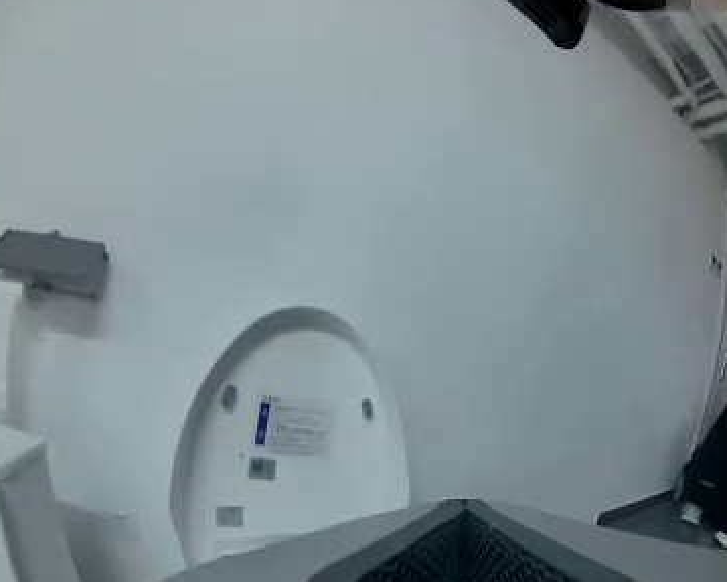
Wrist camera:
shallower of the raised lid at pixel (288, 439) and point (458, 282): raised lid at pixel (288, 439)
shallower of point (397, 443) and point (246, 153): point (397, 443)
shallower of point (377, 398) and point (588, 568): point (588, 568)
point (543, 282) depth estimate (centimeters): 78.0
